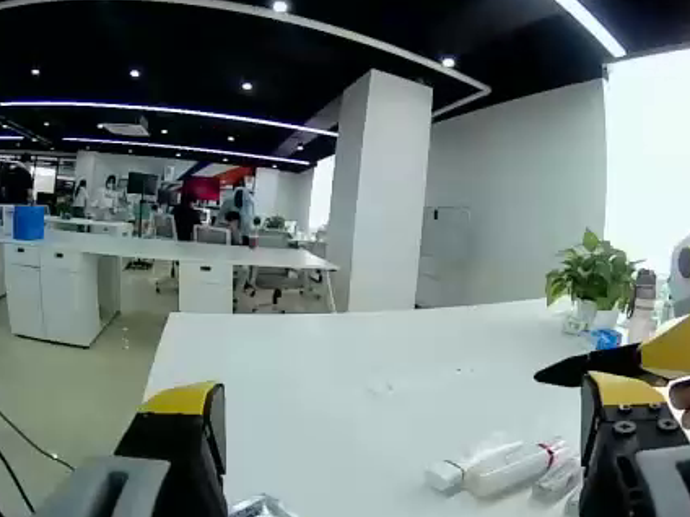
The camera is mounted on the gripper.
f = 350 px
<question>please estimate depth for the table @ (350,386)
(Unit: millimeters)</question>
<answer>679</answer>
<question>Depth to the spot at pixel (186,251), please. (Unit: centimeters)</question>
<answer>230.6</answer>
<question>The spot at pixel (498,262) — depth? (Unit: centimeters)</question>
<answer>316.3</answer>
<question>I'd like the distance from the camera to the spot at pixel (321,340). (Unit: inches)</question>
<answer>37.0</answer>
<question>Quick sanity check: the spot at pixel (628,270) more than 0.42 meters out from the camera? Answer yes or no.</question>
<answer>yes</answer>
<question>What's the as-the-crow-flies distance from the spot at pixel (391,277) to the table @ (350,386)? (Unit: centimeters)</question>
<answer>238.7</answer>
